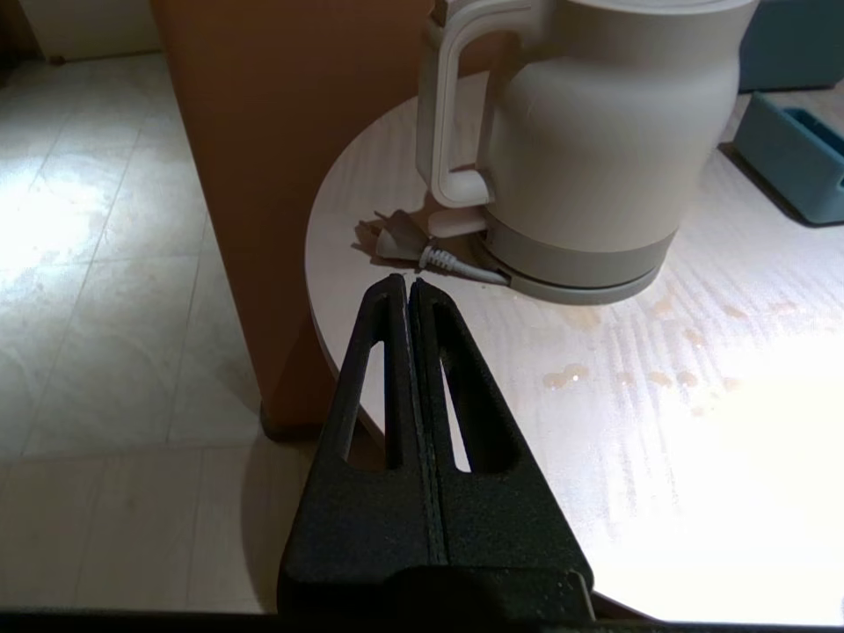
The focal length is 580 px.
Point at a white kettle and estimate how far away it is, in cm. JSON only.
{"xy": [614, 77], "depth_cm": 30.6}
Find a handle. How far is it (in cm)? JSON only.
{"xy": [447, 181], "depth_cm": 37.7}
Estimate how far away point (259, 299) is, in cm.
95.7
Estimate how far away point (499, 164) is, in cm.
37.4
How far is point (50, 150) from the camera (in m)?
2.141
